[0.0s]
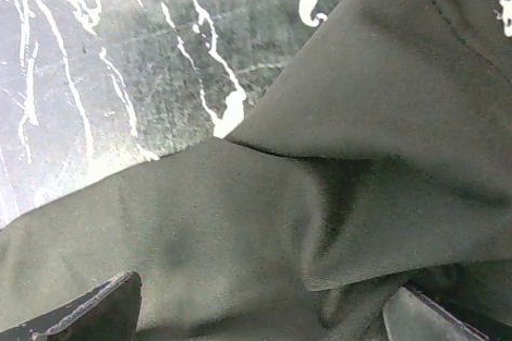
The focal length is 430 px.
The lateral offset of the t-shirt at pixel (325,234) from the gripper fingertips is two centimetres to the right.
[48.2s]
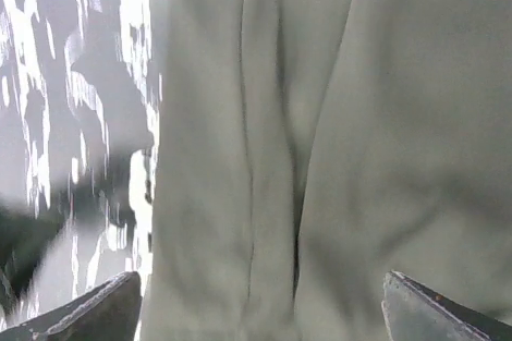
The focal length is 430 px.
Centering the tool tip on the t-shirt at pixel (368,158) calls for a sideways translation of six centimetres to the right.
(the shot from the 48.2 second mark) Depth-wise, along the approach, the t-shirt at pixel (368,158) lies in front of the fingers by ten centimetres.
